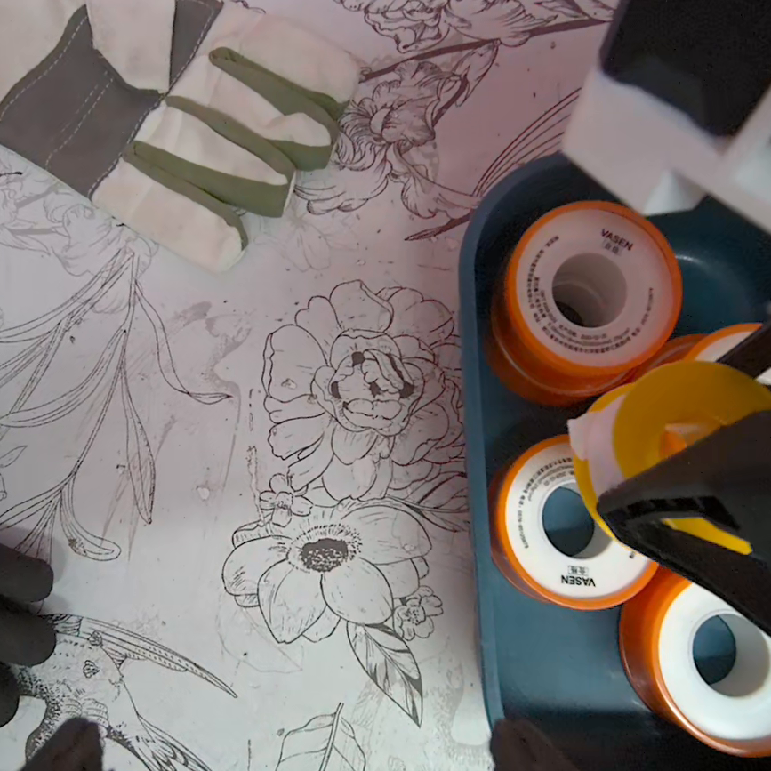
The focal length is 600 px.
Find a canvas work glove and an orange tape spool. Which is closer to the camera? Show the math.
Canvas work glove: at (172, 99), depth ≈ 33.7 cm
Orange tape spool: at (592, 291), depth ≈ 27.3 cm
Depths: 27.3 < 33.7
Closer to the camera: orange tape spool
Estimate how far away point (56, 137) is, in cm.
34.3
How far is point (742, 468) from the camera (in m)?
0.121
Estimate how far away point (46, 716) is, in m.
0.289
